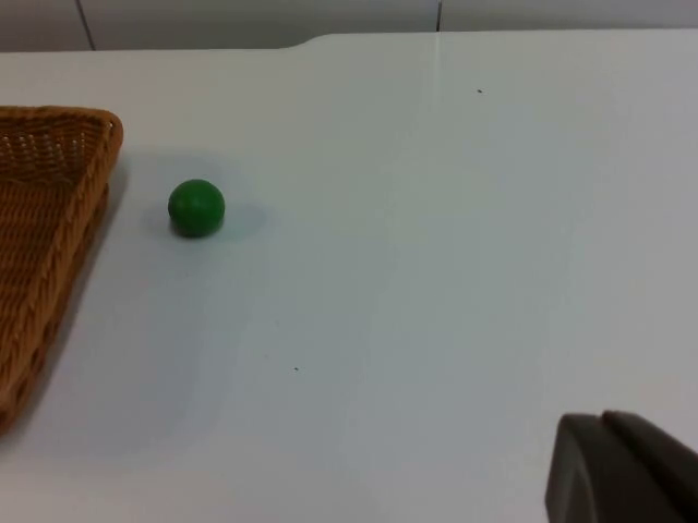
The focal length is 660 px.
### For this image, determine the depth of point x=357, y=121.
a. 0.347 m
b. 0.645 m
b

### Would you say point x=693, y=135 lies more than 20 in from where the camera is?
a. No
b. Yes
b

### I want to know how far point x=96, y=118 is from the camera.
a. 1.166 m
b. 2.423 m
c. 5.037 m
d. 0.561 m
d

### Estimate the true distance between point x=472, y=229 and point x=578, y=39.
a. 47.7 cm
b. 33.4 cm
b

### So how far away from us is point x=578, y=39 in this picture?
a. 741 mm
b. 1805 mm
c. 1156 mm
a

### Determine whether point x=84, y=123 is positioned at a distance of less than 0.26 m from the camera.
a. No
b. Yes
a

